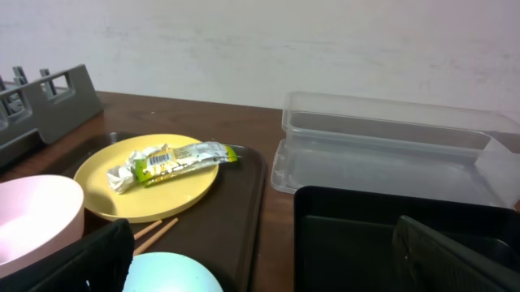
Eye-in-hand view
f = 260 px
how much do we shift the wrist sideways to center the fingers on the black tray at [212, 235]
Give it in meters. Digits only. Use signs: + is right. -0.052
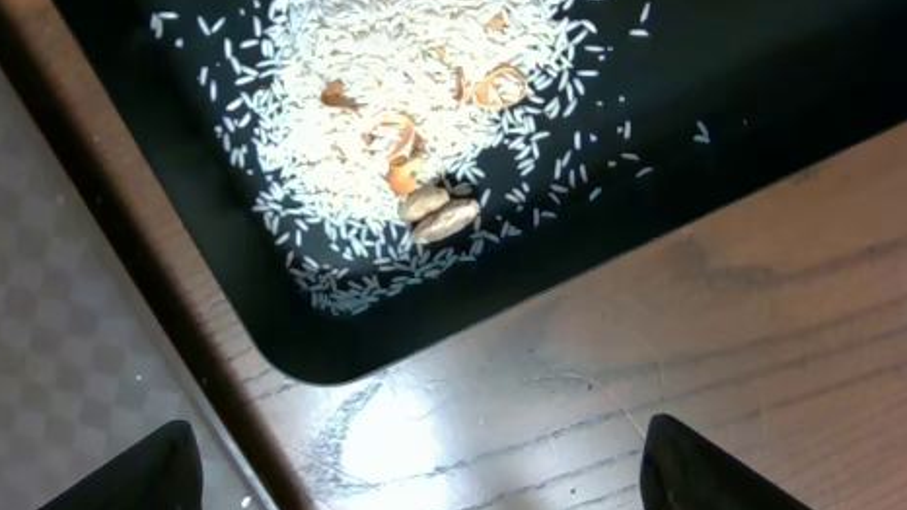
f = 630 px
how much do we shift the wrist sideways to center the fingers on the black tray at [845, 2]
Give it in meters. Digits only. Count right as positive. 0.151
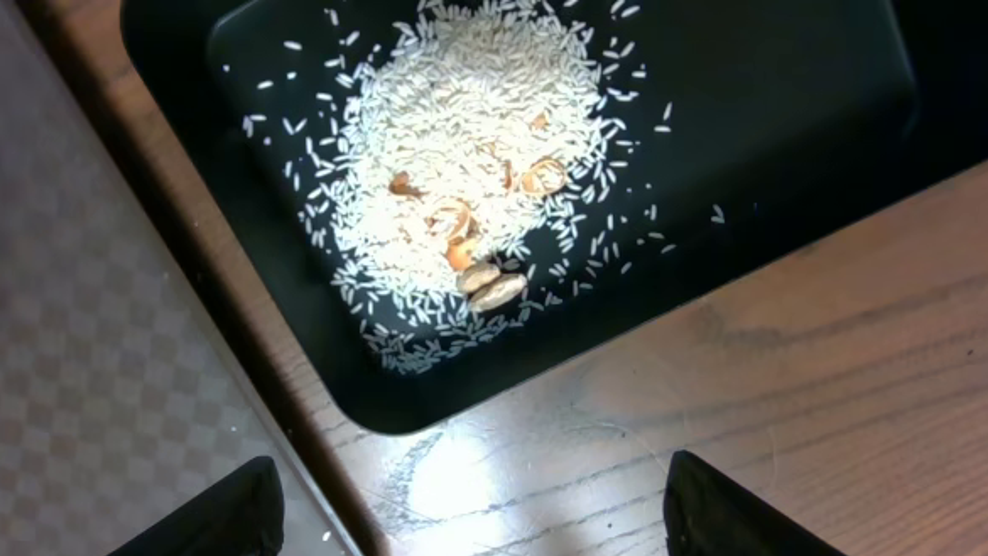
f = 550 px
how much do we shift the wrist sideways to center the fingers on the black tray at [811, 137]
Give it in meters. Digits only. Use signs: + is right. 0.142
